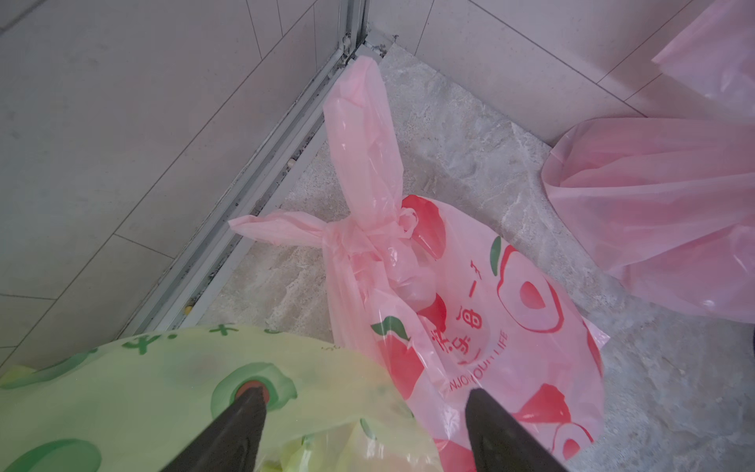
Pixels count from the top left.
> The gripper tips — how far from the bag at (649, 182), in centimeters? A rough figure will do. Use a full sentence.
The gap from the gripper tips to the bag at (649, 182) is around 30 cm.
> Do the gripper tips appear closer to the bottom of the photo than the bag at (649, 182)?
Yes.
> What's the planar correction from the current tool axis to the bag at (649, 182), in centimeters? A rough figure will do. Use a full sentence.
The alignment correction needed for the bag at (649, 182) in the gripper frame is 25 cm right and 3 cm up.
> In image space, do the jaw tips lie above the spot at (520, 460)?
Yes.
